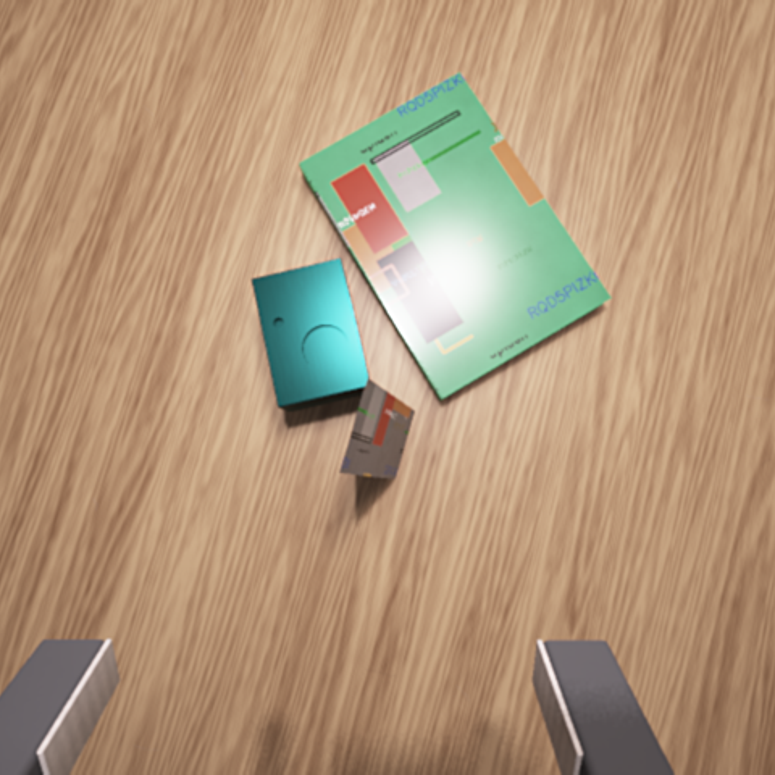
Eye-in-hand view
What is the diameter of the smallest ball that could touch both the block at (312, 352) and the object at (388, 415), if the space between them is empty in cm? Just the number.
0.4

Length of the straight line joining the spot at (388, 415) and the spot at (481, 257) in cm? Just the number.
12.2

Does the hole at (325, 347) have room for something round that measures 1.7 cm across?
Yep

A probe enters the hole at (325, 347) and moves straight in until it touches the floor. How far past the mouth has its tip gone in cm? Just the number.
0.3

